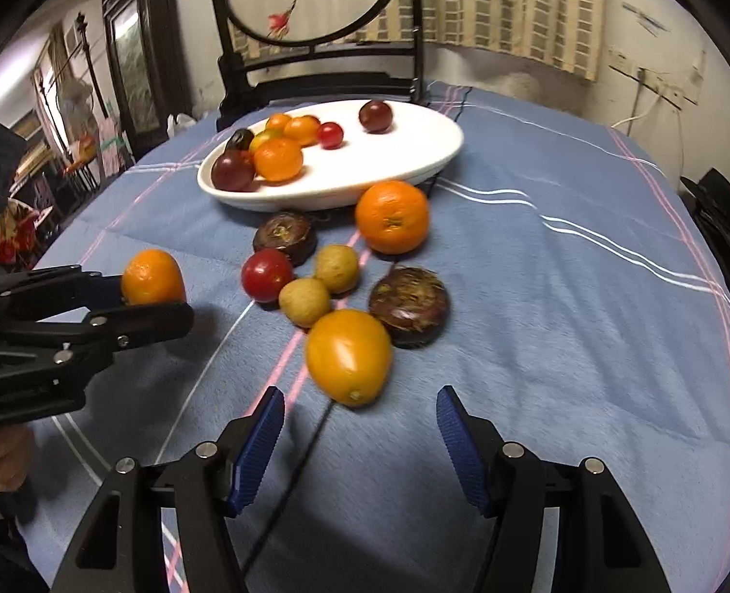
Point <247, 344> has a depth from the camera of 151 millimeters.
Point <365, 563> has a depth from the camera of 82 millimeters.
Point <332, 468> has a depth from the camera of 109 millimeters.
Point <225, 339> has a depth from the camera of 154 millimeters.
